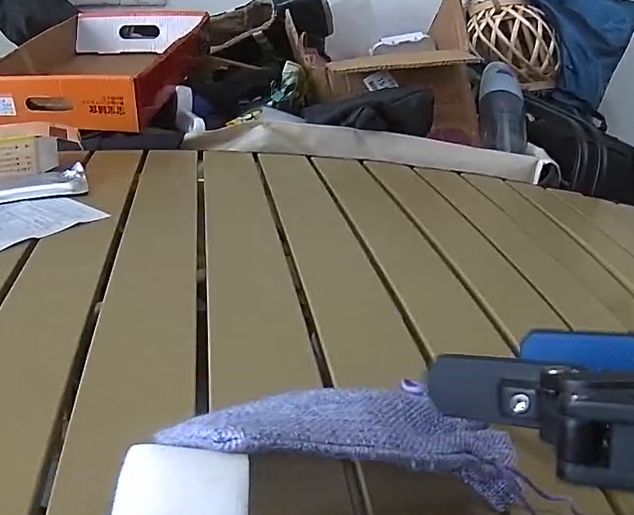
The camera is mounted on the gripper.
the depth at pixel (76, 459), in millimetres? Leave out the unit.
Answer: 214
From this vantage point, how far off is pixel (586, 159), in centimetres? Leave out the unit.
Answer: 74.5
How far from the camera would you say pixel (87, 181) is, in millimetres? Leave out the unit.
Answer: 540
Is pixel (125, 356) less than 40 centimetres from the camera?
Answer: yes
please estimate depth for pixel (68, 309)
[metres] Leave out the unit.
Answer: 0.320
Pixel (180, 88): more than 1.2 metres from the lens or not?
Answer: no
